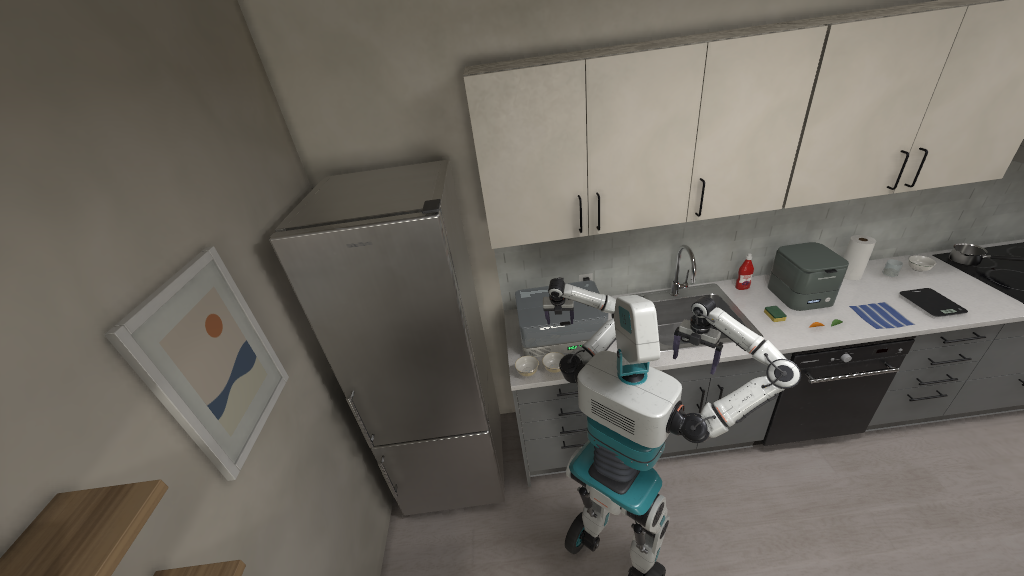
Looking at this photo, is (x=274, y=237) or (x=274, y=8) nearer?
(x=274, y=237)

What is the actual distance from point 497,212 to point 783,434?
208.3 centimetres

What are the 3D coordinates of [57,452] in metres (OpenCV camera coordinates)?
(-0.871, 0.315, 0.803)

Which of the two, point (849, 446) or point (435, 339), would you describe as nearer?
point (435, 339)

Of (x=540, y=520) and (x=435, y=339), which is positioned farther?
(x=540, y=520)

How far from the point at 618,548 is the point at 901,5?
2828 millimetres

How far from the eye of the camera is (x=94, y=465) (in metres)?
0.866

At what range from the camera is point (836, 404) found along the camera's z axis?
2292mm

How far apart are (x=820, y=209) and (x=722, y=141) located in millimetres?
1017

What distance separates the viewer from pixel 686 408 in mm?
2240

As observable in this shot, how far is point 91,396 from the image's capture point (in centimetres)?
87.9

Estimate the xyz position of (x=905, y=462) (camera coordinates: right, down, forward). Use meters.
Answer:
(2.244, 0.995, 2.389)

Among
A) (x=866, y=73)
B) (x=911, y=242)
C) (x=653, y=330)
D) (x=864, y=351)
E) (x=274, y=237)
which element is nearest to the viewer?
(x=653, y=330)

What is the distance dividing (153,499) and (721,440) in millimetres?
2536

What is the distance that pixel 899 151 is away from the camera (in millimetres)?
1802

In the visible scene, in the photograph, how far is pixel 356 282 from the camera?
61.46 inches

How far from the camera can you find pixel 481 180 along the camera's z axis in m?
1.741

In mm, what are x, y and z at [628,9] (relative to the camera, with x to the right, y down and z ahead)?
(481, -1150, 1730)

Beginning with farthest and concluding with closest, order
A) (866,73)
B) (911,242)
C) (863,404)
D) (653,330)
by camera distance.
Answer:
1. (911,242)
2. (863,404)
3. (866,73)
4. (653,330)

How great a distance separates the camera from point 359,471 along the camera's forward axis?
213.8 cm

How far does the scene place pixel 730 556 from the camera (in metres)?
2.101

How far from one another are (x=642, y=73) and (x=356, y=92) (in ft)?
3.921

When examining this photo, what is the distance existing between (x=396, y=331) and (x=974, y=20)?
2.471m
